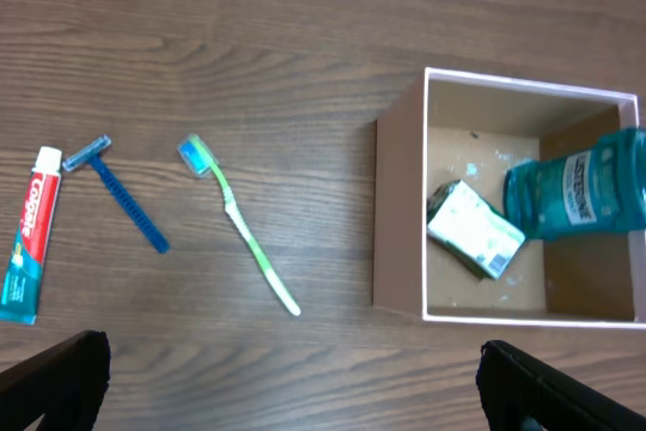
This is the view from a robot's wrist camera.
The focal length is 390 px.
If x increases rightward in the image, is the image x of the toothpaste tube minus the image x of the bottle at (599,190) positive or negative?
negative

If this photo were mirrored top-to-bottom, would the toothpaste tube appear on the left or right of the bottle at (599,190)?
left

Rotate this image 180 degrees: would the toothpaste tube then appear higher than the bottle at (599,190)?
yes

